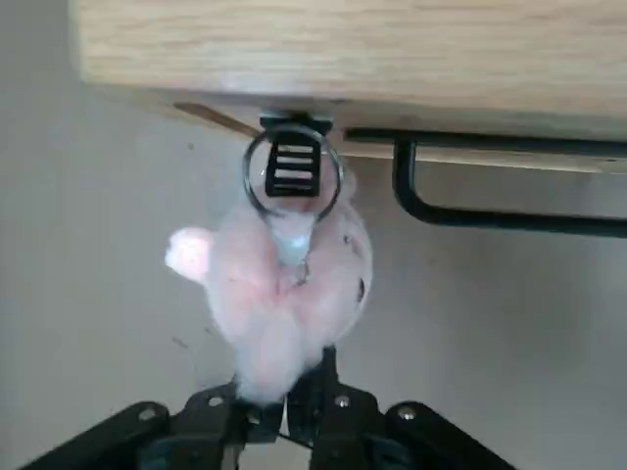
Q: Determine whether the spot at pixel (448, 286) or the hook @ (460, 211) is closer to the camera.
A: the hook @ (460, 211)
